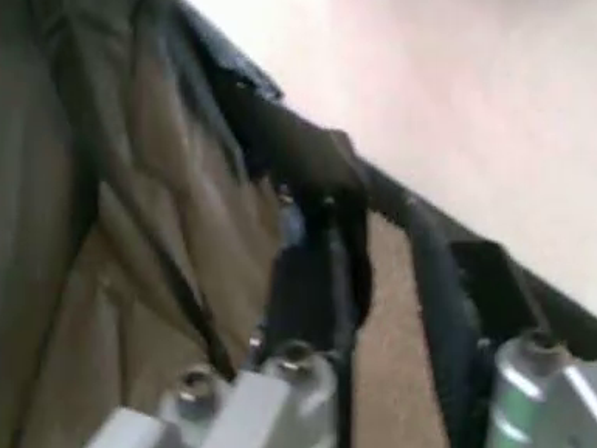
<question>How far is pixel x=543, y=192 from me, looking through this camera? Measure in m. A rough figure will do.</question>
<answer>0.43 m.</answer>
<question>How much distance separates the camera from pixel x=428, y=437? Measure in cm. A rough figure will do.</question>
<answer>About 50 cm from the camera.</answer>
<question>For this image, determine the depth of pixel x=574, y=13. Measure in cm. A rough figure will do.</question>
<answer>Maybe 33 cm.</answer>
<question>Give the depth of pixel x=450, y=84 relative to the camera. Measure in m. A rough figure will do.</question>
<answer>Close to 0.44 m.</answer>
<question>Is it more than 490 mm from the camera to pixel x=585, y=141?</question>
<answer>no</answer>
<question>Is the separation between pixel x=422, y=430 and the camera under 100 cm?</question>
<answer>yes</answer>
